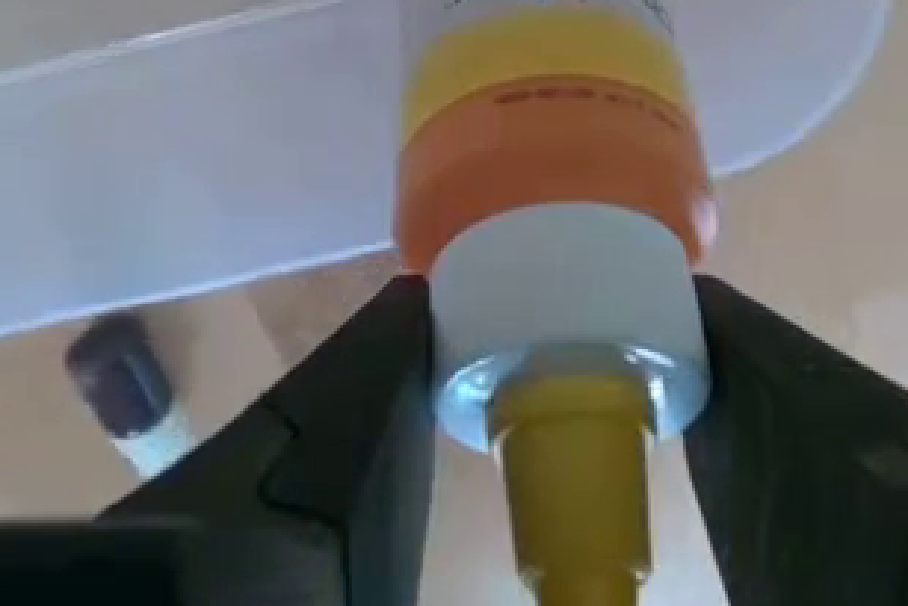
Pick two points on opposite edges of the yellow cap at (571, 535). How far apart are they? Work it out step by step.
Real size ≈ 1.1 cm
Opposite edges: (513, 535), (649, 535)
Apparent size = 649 - 513 = 136 px
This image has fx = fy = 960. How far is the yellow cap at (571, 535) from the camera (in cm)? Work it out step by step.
Depth = focal length · real size / apparent size = 960 · 1.1 / 136 = 7.8 cm
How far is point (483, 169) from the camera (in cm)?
9.4
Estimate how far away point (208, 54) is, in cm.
20.1
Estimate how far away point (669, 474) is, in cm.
26.9
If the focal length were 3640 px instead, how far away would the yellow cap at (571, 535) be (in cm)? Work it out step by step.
Depth = focal length · real size / apparent size = 3640 · 1.1 / 136 = 29.4 cm
